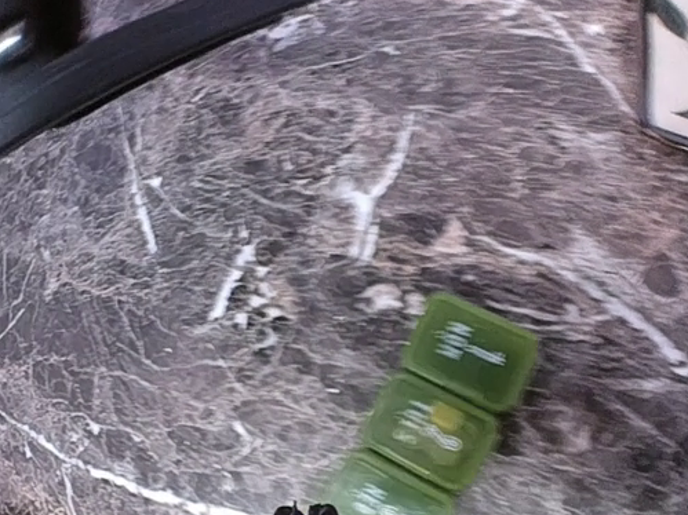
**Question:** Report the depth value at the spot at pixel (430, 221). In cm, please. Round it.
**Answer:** The depth is 19 cm.

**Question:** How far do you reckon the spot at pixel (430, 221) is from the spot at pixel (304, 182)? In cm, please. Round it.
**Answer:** About 6 cm, straight-line.

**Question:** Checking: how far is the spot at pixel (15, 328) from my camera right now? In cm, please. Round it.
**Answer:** It's about 26 cm away.

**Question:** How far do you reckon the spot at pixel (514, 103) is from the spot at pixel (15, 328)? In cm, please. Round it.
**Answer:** The distance is about 32 cm.

